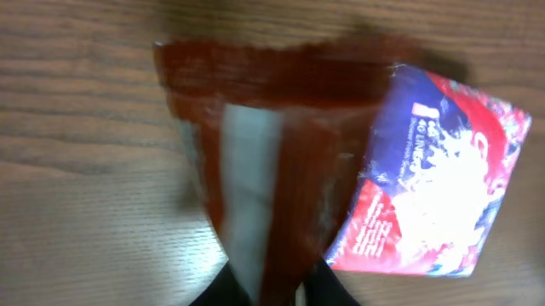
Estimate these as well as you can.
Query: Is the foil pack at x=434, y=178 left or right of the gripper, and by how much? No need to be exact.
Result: Just about 92 mm to the right.
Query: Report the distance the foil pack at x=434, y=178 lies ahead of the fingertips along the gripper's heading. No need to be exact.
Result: Around 64 mm forward.
